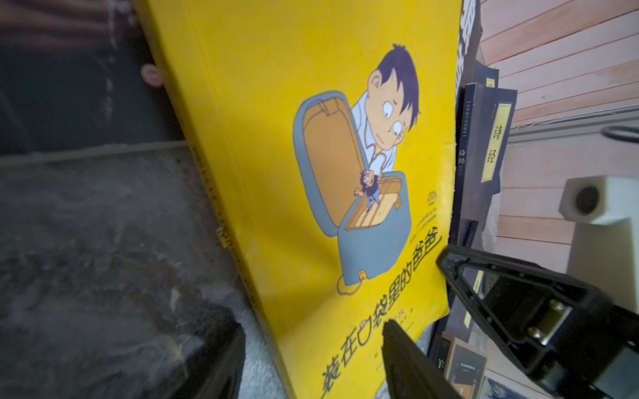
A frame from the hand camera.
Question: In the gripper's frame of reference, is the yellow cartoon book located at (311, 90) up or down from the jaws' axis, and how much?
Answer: up by 3.4 in

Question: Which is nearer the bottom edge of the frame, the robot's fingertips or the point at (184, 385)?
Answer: the point at (184, 385)

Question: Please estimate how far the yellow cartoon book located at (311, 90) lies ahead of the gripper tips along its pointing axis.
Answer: 1.1 in

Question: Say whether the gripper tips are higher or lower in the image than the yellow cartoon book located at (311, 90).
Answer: lower

